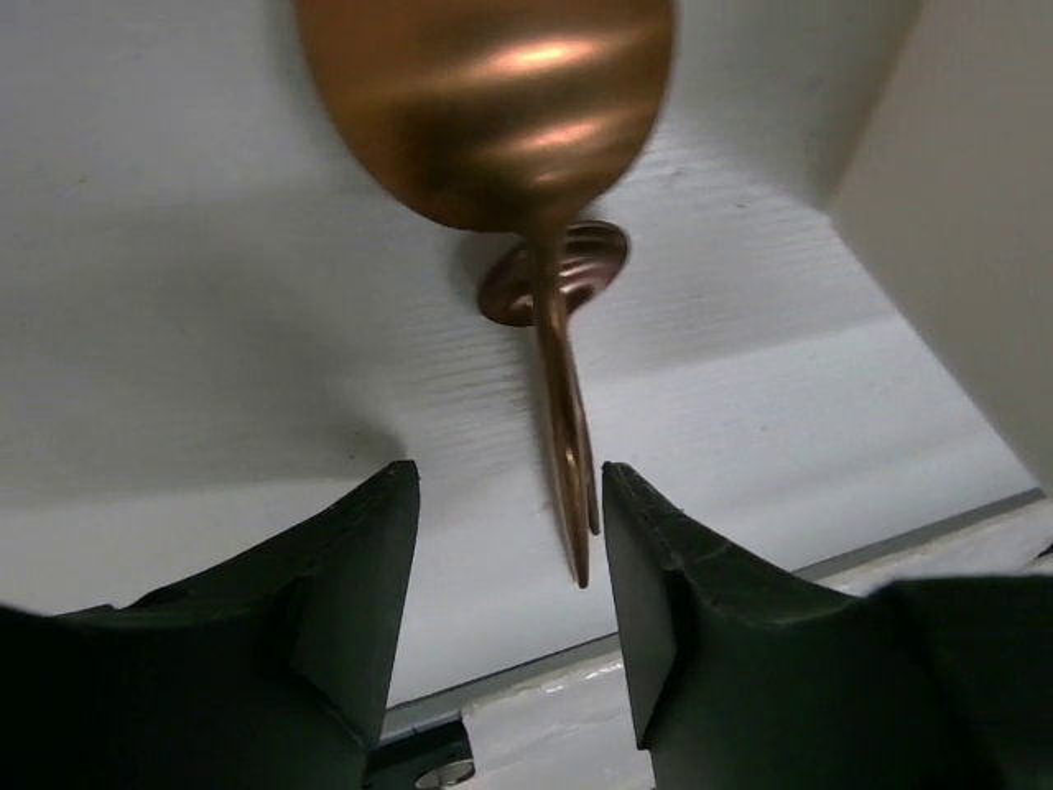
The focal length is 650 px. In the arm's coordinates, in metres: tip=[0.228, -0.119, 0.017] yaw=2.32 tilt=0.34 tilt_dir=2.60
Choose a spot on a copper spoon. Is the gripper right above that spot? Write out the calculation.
Copper spoon: pixel (494, 99)
Where the gripper would land: (494, 444)
Gap right in the image ≈ 0.001 m
Gap up in the image ≈ 0.085 m
Image right, in the arm's axes = (cos(yaw), sin(yaw)) = (cos(2.32), sin(2.32)) = (-0.681, 0.732)
Image up, in the arm's axes = (-sin(yaw), cos(yaw)) = (-0.732, -0.681)
Move = gap right × image right + gap up × image up = 0.001 × (-0.681, 0.732) + 0.085 × (-0.732, -0.681) = (-0.063, -0.057) m
Target = tip + move = (0.228, -0.119) + (-0.063, -0.057) = (0.165, -0.176) m
Distance to move = √((-0.063)² + (-0.057)²) = 0.085 m
Lined up (within 0.02 m)? 0.085 ≥ 0.02, so no
